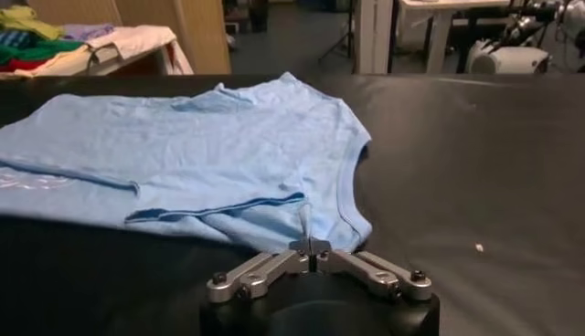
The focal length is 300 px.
what is distance of the point at 271,21 to the camera
Round it. Say it as you would aloud.
Answer:
Five hundred thirty-three centimetres.
what is distance of the point at 550,21 to the camera
Round it. Say it as you would aloud.
Answer:
One hundred twenty-one centimetres.
what is distance of the point at 301,26 to the camera
Round it. Say it as you would aloud.
Answer:
Four hundred seventy-six centimetres.
what is distance of the point at 458,97 to the camera
Round it. Say it as you would aloud.
Answer:
Forty-seven centimetres.
